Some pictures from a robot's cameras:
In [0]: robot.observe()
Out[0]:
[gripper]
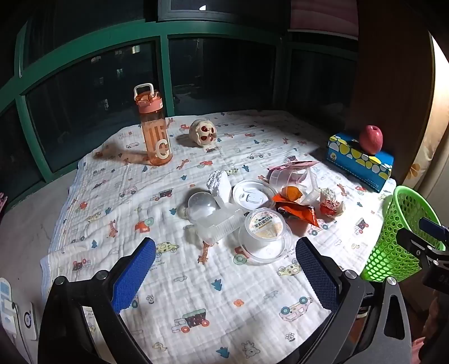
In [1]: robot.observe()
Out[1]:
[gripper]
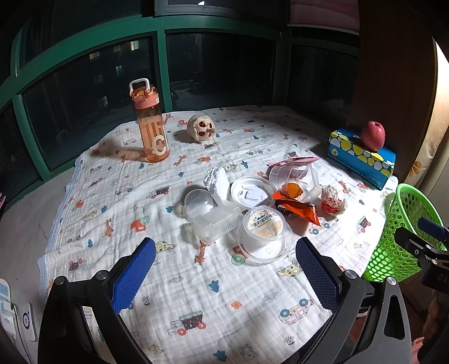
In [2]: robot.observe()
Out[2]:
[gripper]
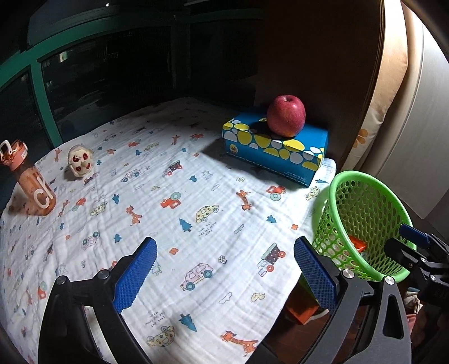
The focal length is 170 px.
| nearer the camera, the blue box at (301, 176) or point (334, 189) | point (334, 189) |
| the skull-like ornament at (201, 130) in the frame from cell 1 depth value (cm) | 50.2 |
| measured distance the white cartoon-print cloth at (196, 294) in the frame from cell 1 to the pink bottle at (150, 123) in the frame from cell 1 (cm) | 39.8 |
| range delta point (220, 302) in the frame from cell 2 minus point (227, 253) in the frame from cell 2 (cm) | -5.6 |
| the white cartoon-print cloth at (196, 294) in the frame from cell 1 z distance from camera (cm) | 21.5 |
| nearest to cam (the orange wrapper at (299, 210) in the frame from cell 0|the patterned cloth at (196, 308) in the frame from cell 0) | patterned cloth |
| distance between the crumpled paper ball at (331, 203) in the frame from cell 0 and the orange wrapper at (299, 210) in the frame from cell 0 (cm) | 7.5 |
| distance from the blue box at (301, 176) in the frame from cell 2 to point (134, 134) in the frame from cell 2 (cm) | 53.2 |
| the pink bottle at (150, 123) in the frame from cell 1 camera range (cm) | 39.3 |
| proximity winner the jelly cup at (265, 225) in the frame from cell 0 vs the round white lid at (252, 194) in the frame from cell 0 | jelly cup |
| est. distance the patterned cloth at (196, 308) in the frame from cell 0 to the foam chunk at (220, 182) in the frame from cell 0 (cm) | 22.3 |
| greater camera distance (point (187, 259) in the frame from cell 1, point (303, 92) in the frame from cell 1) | point (303, 92) in the frame from cell 1 |
